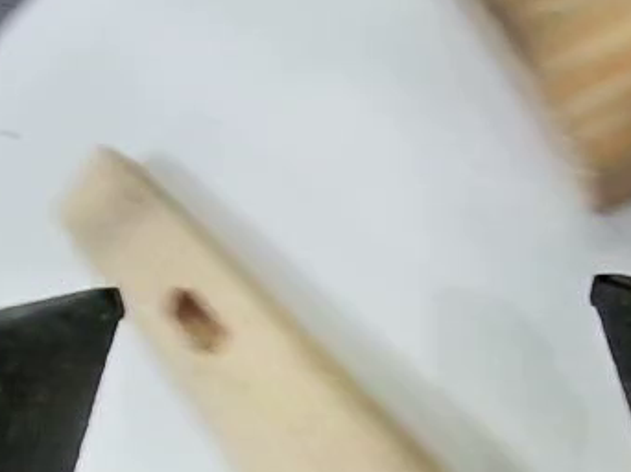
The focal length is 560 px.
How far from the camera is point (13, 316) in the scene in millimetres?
74

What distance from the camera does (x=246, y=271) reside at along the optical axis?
21.5 centimetres

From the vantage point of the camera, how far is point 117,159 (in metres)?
0.266

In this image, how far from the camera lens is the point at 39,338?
0.244ft

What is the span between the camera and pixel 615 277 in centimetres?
9.3

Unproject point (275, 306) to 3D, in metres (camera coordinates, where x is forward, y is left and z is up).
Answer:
(0.199, 0.014, -0.026)

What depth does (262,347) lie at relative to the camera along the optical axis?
185 mm

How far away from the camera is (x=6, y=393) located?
0.218 feet

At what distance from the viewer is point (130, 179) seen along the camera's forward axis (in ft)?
0.831

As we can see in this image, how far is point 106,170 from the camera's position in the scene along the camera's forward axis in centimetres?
26.3
